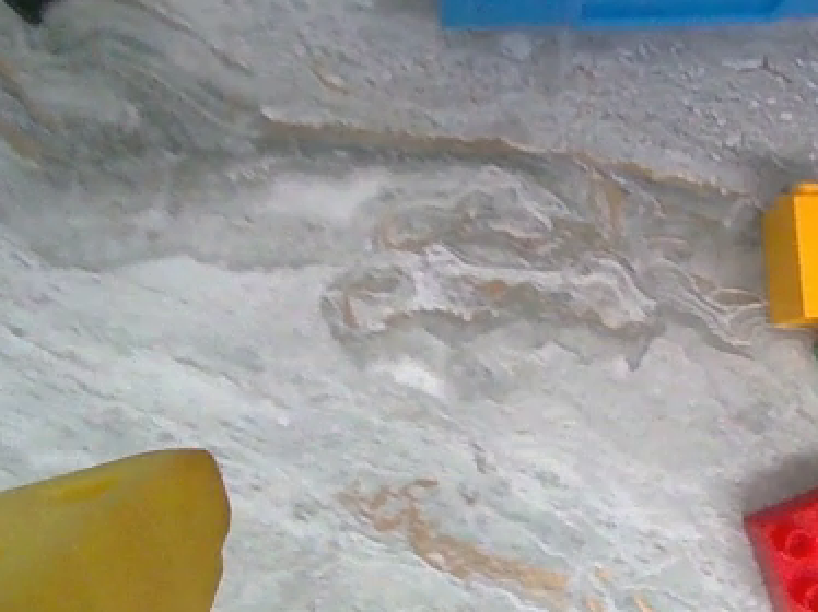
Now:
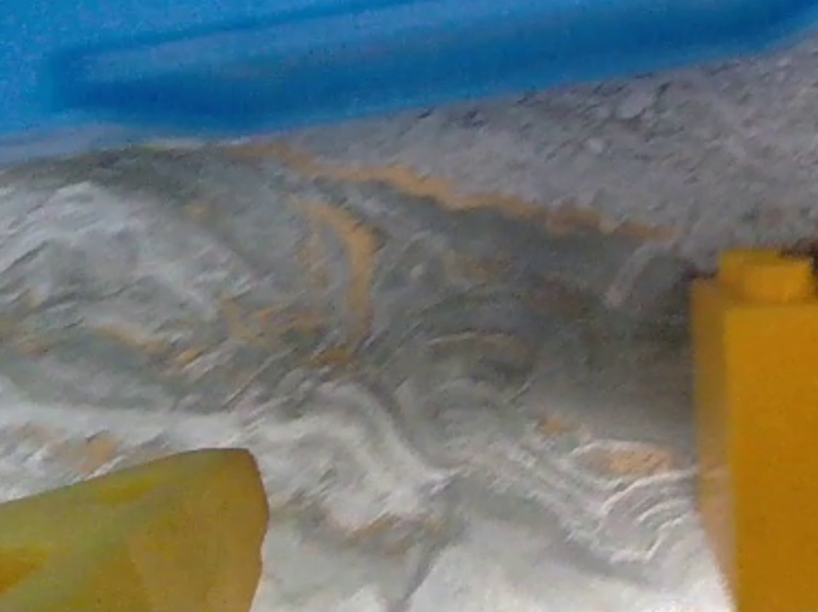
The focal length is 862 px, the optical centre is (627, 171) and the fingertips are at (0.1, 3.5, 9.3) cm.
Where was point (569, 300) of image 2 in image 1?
[707, 224]
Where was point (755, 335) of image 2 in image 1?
[805, 206]
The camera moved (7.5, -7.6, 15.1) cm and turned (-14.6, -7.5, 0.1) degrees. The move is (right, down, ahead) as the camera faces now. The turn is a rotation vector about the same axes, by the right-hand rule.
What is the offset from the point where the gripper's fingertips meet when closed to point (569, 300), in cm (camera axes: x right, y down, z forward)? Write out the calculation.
In image 1: (707, 224)
Lens distortion: small
With the camera's turn undone = (707, 224) rotated by (14.6, 7.5, -0.1) degrees = (826, 0)
Shift in y = 0 - 300 = -300 px
Pixels from centre = 0 - 171 = -171 px
Depth = (focal length · move down - pixels from centre · move ahead) / shift = (862 · (-7.6) - (-171) · 15.1) / (-300) = (-6551.2 - (-2582.1)) / (-300) = -3969.1 / (-300) = 13.2 cm
Right of the camera = (x - centre x) · depth / focal length = (569 - 627) · 13.2 / 862 = -0.9 cm
Down from the camera = (y - centre y) · depth / focal length = (300 - 171) · 13.2 / 862 = 2.0 cm
Offset = (right, down, depth) - fingertips = (-0.9, 2.0, 13.2) - (0.1, 3.5, 9.3) = (-1.0, -1.5, 3.9) cm
Between the fingers? no
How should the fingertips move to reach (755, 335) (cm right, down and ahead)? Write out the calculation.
In image 1: (805, 206)
Lens distortion: small
With the camera's turn undone = (805, 206) rotated by (14.6, 7.5, -0.1) degrees = (933, -20)
Shift in y = -20 - 335 = -355 px
Pixels from centre = -20 - 171 = -191 px
Depth = (focal length · move down - pixels from centre · move ahead) / shift = (862 · (-7.6) - (-191) · 15.1) / (-355) = (-6551.2 - (-2884.1)) / (-355) = -3667.1 / (-355) = 10.3 cm
Right of the camera = (x - centre x) · depth / focal length = (755 - 627) · 10.3 / 862 = 1.5 cm
Down from the camera = (y - centre y) · depth / focal length = (335 - 171) · 10.3 / 862 = 2.0 cm
Offset = (right, down, depth) - fingertips = (1.5, 2.0, 10.3) - (0.1, 3.5, 9.3) = (1.4, -1.5, 1.0) cm
Between the fingers? no
